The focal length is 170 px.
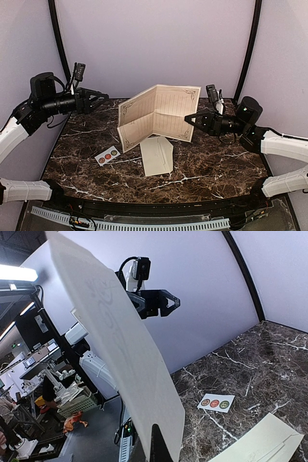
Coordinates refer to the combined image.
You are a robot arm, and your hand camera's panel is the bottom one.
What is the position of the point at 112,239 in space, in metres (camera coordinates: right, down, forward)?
(-0.171, -0.504, 0.646)

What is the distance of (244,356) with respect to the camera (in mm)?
592

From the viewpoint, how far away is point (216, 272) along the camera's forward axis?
71.3cm

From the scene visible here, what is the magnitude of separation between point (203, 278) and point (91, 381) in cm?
78.3

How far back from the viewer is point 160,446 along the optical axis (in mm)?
68

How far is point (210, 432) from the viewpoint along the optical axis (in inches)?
15.49

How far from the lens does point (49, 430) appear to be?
8.400 ft

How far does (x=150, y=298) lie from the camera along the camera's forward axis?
1.294 feet

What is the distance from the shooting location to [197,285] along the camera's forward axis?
72.8cm

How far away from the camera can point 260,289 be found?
0.681 meters

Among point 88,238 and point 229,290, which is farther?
point 229,290

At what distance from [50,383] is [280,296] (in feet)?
5.821

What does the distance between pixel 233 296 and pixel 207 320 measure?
19.4 centimetres

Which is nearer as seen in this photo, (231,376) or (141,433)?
(141,433)

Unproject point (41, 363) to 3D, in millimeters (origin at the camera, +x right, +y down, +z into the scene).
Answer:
(-663, 106, 868)

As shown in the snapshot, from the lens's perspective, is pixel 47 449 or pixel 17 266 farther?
pixel 47 449

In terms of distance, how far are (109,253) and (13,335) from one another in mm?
5707

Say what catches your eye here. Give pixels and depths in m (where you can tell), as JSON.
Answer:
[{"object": "sticker strip", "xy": [215, 402], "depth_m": 0.478}, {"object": "letter", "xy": [115, 342]}]
